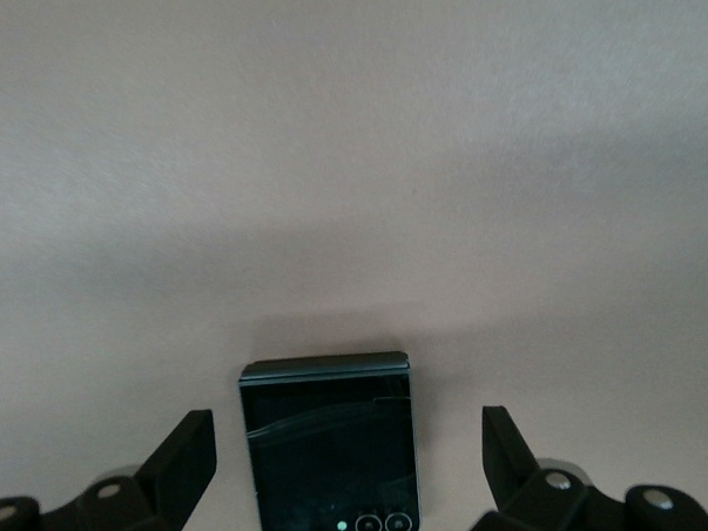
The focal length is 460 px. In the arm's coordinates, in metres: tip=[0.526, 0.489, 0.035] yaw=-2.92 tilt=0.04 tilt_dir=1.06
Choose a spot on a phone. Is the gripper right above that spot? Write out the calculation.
Phone: pixel (330, 443)
Going straight down, the gripper lands at: (351, 398)
Error right in the image ≈ -0.009 m
Error up in the image ≈ -0.019 m
Image right, in the arm's axes = (cos(yaw), sin(yaw)) = (cos(-2.92), sin(-2.92)) = (-0.976, -0.220)
Image up, in the arm's axes = (-sin(yaw), cos(yaw)) = (0.220, -0.976)
Move = error right * image right + error up * image up = -0.009 * (-0.976, -0.220) + (-0.019) * (0.220, -0.976) = (0.005, 0.021) m
Target = tip + move = (0.526, 0.489) + (0.005, 0.021) = (0.531, 0.510) m
Length of the move = sqrt(0.005^2 + 0.021^2) = 0.022 m
Lined up (within 0.02 m)? 0.022 >= 0.02, so no
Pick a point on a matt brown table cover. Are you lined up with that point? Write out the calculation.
Matt brown table cover: pixel (376, 143)
Going straight down, the gripper lands at: (351, 398)
Error right in the image ≈ 0.010 m
Error up in the image ≈ 0.099 m
Image right, in the arm's axes = (cos(yaw), sin(yaw)) = (cos(-2.92), sin(-2.92)) = (-0.976, -0.220)
Image up, in the arm's axes = (-sin(yaw), cos(yaw)) = (0.220, -0.976)
Move = error right * image right + error up * image up = 0.010 * (-0.976, -0.220) + 0.099 * (0.220, -0.976) = (0.012, -0.099) m
Target = tip + move = (0.526, 0.489) + (0.012, -0.099) = (0.538, 0.390) m
Length of the move = sqrt(0.012^2 + (-0.099)^2) = 0.100 m
Lined up (within 0.02 m)? 0.100 >= 0.02, so no
